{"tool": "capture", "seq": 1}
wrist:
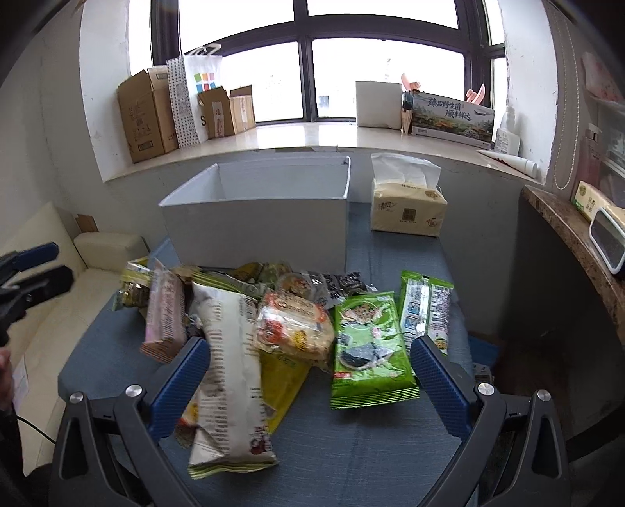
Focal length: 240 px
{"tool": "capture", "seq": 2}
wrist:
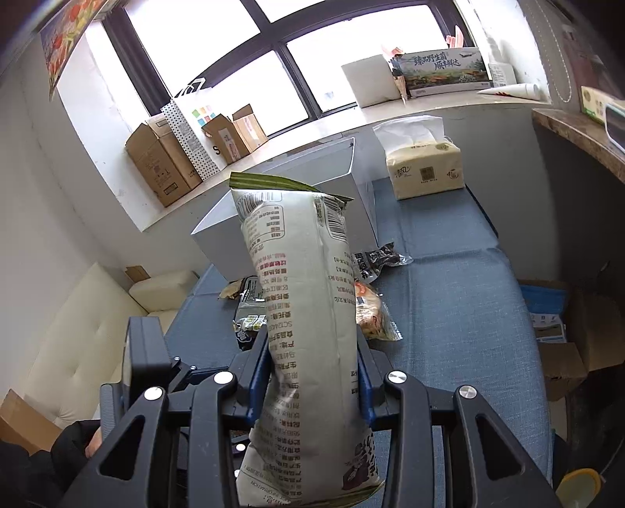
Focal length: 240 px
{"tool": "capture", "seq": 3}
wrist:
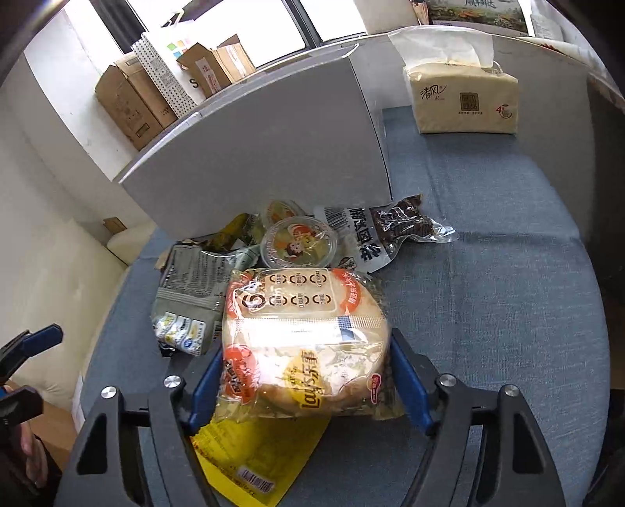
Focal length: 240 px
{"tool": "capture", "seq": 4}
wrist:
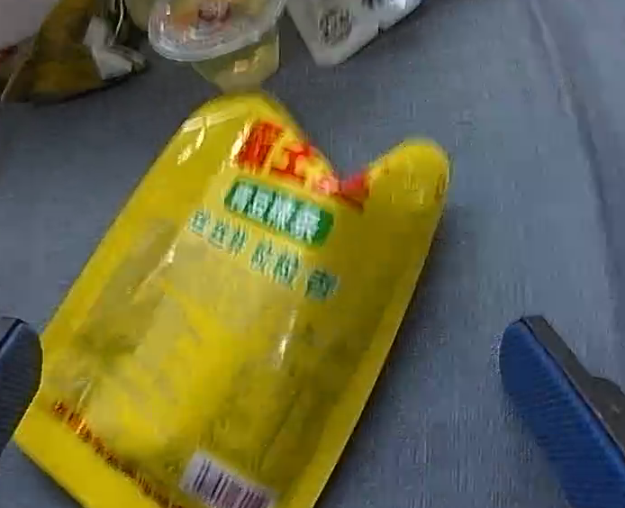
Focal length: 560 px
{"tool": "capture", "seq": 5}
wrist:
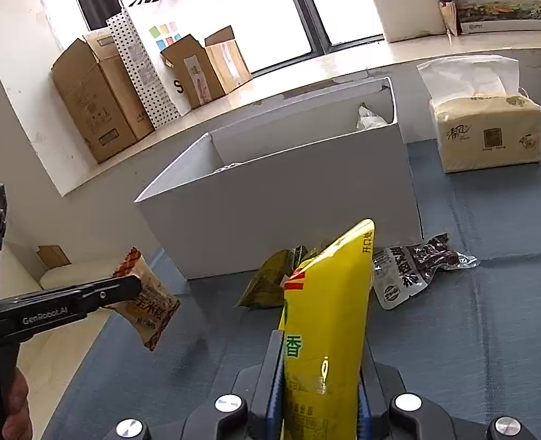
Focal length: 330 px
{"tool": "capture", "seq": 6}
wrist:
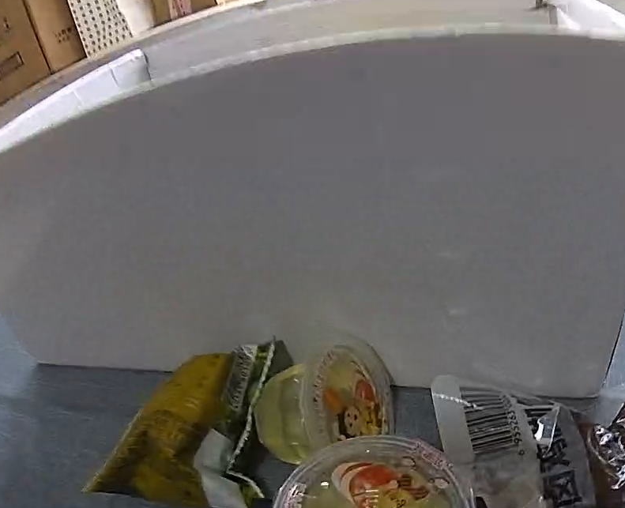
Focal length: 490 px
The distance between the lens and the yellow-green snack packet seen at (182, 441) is 13.5 centimeters.
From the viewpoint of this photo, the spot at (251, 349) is 17.1 centimeters away.
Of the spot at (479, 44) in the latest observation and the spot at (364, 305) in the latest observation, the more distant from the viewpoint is the spot at (364, 305) in the latest observation.
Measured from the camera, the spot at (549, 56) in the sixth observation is 9.1 centimeters away.
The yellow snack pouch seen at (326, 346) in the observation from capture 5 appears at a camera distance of 7.8 centimeters.
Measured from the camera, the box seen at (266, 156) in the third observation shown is 16.4 centimeters away.
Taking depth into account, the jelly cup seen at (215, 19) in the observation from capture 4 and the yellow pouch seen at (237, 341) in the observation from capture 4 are 9.8 centimeters apart.
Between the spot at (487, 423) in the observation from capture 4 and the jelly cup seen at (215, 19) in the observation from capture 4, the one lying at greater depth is the jelly cup seen at (215, 19) in the observation from capture 4.
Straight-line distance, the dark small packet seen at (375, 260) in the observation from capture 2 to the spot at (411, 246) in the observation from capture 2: 6.1 centimeters.
